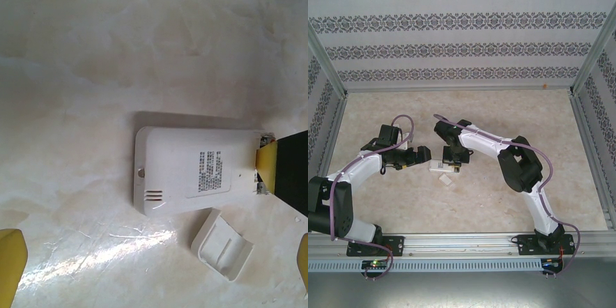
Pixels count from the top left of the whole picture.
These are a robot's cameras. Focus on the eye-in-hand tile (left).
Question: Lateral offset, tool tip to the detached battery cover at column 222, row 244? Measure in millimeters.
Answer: Seen from the wrist camera, the detached battery cover at column 222, row 244 is offset from the fingertips by 48 mm to the right.

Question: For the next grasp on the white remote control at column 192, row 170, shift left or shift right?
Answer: To line up with the white remote control at column 192, row 170, the gripper must shift right.

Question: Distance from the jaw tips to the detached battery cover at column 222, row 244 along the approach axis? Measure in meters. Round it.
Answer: The along-axis distance from the fingertips to the detached battery cover at column 222, row 244 works out to 0.09 m.

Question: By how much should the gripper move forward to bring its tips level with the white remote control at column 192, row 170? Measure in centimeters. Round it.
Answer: Along where the gripper points, the separation between its tips and the white remote control at column 192, row 170 is 8 cm.

